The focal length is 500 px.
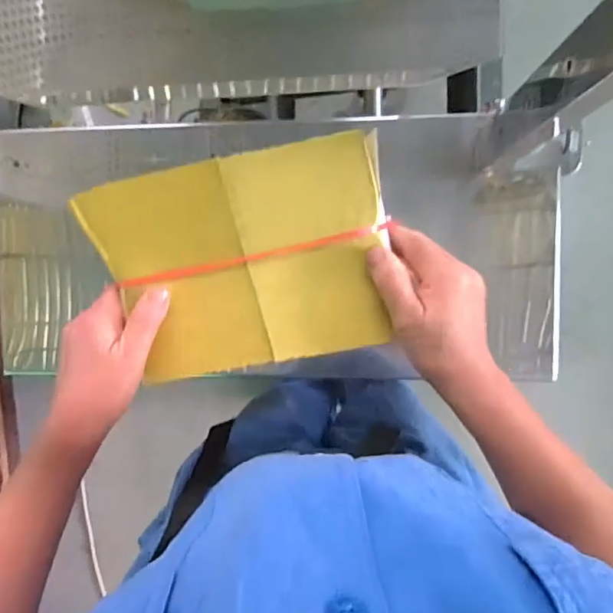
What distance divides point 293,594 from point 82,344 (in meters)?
0.246

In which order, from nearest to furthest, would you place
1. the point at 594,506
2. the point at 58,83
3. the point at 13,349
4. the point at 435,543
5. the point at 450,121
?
the point at 435,543 < the point at 594,506 < the point at 450,121 < the point at 13,349 < the point at 58,83

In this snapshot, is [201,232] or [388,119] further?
[388,119]

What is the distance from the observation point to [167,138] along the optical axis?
2.647 ft

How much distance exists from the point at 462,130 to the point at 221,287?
0.269 meters

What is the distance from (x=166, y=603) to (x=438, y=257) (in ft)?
0.910

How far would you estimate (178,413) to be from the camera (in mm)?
1230

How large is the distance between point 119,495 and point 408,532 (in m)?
1.110

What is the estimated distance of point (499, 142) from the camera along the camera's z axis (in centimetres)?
46.6

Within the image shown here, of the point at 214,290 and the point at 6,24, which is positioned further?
the point at 6,24

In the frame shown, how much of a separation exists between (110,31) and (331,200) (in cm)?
76.4

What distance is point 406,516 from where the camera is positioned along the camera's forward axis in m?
0.228

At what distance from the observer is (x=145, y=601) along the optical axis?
209 millimetres

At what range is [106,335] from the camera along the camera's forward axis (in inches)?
14.73

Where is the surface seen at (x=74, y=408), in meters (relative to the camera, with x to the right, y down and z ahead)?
(-0.160, 0.070, 0.347)

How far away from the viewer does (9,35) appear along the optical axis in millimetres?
821

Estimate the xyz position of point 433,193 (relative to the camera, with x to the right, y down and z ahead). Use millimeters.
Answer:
(121, -108, 480)

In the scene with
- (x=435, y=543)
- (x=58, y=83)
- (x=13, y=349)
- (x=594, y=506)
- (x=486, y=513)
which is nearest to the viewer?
(x=435, y=543)

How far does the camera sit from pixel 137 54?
3.100 ft

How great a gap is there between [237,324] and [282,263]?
0.059 m

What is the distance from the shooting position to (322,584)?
204 mm

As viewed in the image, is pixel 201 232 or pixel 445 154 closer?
pixel 201 232

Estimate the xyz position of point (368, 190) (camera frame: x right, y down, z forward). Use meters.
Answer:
(0.046, -0.087, 0.378)
